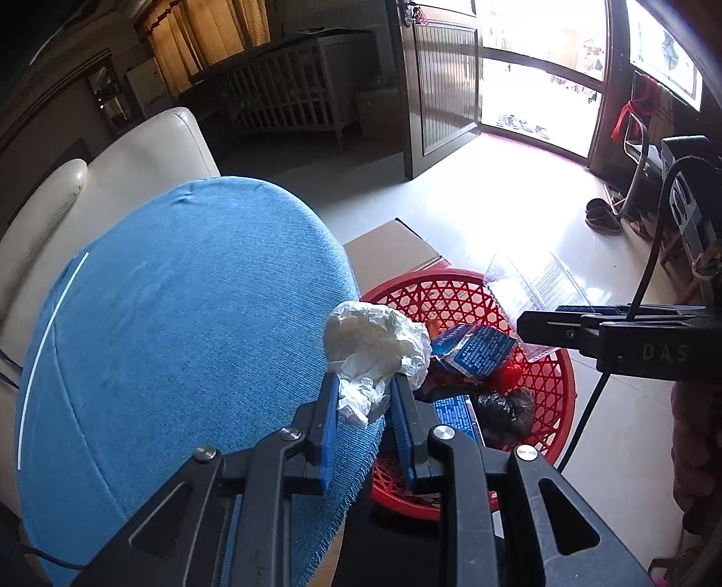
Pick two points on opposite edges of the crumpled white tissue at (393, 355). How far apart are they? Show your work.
Physical size: about 4.7 cm
Opposite edges: (331, 371), (430, 346)
Size in pixels = sqrt((430 - 331)^2 + (371 - 346)^2) = 102 px
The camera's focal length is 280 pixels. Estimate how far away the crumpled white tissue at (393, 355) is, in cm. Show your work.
Distance from the camera = focal length * physical size / size in pixels = 280 * 4.7 / 102 = 12.9 cm
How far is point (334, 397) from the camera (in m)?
0.099
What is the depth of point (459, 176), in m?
1.350
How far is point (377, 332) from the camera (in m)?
0.124
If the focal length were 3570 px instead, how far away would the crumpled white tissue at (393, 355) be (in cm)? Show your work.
Distance from the camera = focal length * physical size / size in pixels = 3570 * 4.7 / 102 = 164.5 cm
